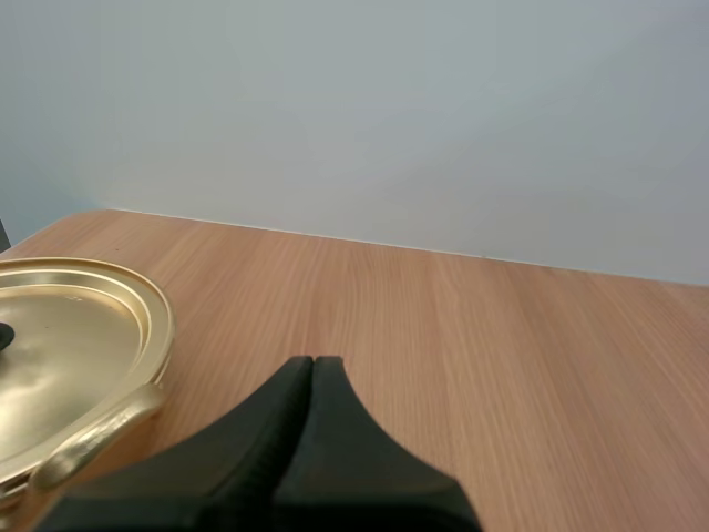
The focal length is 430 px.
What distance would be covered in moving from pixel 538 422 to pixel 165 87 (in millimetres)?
450

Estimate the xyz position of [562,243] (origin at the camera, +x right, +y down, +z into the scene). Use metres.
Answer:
(0.226, -0.025, 0.485)

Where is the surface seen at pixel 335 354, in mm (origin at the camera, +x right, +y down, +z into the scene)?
(-21, 69, 335)

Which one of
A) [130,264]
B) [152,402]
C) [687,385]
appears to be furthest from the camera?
[130,264]

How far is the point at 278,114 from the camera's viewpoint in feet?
1.427

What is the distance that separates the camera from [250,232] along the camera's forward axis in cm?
49.8

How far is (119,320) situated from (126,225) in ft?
0.833

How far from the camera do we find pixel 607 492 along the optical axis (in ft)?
0.836

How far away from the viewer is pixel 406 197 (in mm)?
472

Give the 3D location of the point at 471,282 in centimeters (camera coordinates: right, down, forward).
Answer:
(11.4, 1.8, 45.2)

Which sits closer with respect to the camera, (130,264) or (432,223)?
(130,264)

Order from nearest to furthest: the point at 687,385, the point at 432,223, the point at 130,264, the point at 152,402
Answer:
the point at 152,402 < the point at 687,385 < the point at 130,264 < the point at 432,223

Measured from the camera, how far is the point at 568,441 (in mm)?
285

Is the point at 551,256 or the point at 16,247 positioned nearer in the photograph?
the point at 16,247

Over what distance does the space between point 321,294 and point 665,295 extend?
380mm

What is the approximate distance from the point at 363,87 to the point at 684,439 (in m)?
0.387

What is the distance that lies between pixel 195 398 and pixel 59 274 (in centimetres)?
11.8

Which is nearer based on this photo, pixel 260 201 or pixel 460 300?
pixel 460 300

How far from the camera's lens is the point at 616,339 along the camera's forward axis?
392 mm

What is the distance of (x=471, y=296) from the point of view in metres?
0.428

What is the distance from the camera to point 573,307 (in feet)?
1.416

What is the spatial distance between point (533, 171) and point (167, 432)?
40.3 cm

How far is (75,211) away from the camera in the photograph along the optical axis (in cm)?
51.3
